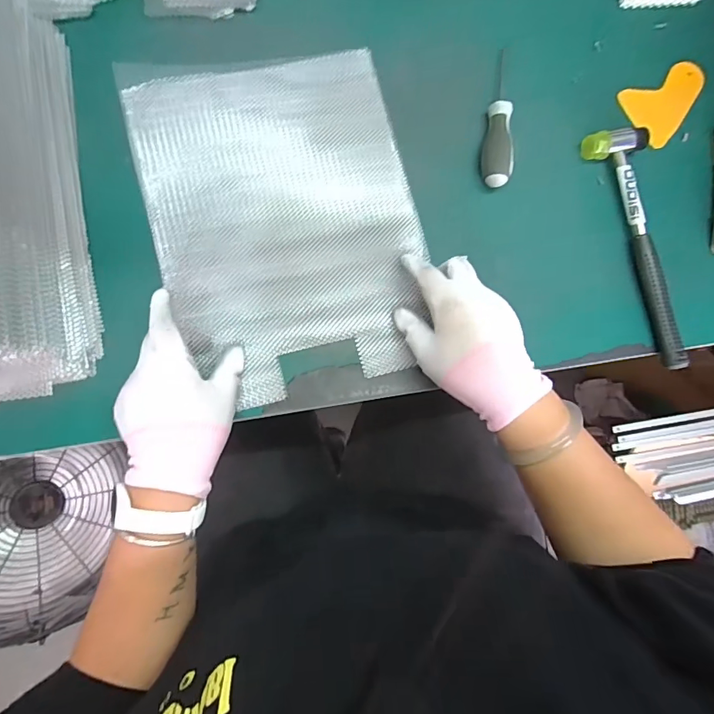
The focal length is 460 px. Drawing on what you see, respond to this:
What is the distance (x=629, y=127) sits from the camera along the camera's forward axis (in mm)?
471

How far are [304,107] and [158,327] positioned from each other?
267mm

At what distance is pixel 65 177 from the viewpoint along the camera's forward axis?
0.411 metres

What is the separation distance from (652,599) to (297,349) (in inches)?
12.26

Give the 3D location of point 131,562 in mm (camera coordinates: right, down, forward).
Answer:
(-170, 154, 345)

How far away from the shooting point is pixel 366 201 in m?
0.451

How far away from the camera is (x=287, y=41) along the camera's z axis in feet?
1.660

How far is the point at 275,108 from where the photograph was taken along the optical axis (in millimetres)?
451

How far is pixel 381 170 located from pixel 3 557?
0.855 meters

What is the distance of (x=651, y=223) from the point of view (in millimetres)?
611

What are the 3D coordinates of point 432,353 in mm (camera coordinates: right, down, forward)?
(64, -3, 392)

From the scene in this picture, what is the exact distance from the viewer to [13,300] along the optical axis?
12.37 inches

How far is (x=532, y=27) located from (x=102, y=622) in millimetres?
695

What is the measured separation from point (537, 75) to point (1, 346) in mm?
562

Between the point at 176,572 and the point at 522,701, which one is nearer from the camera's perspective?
the point at 522,701

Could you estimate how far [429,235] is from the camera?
56.0 cm

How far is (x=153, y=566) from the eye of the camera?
346mm

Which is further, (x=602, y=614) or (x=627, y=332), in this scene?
(x=627, y=332)

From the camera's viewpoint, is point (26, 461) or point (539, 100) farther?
point (26, 461)

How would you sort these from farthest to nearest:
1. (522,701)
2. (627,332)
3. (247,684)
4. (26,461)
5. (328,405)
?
(26,461) > (627,332) > (328,405) > (247,684) > (522,701)

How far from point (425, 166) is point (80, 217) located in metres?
0.373

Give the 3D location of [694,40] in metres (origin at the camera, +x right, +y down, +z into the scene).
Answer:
(0.366, -0.344, 0.505)

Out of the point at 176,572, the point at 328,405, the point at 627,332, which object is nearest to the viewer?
the point at 176,572
